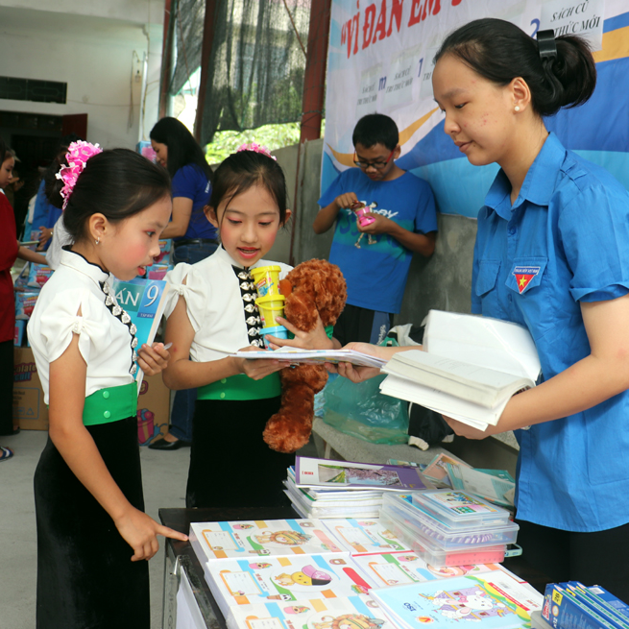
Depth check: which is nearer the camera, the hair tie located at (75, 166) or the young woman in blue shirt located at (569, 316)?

The nearer one is the young woman in blue shirt.

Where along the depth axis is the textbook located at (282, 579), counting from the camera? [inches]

Estimated at 52.8 in.

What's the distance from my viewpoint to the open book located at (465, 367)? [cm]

Approximately 136.1 cm.

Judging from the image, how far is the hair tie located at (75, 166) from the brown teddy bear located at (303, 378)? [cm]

That's roughly 60.9 cm.

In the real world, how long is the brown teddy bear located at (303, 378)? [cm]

Roughly 38.3 cm.

